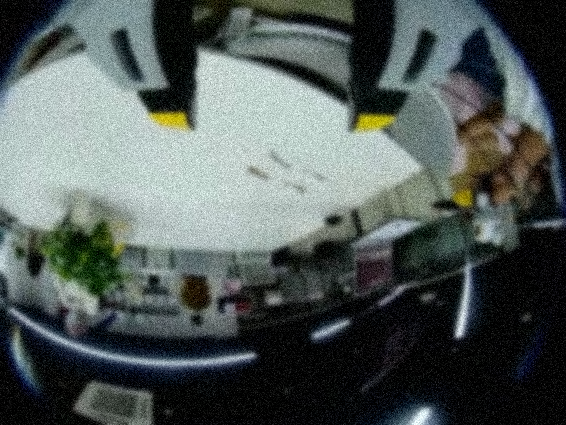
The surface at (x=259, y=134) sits 35 centimetres from the camera.
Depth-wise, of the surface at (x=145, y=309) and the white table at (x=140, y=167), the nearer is the white table at (x=140, y=167).
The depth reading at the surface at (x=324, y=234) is 432 centimetres.
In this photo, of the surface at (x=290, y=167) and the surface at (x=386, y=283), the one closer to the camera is the surface at (x=290, y=167).
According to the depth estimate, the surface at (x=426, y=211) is 359 centimetres from the camera.
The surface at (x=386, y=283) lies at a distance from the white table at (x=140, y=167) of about 119 centimetres.
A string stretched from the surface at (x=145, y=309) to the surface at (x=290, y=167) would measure 569 centimetres.
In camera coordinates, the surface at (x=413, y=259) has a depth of 463 centimetres.
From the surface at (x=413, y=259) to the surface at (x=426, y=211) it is 194 centimetres.
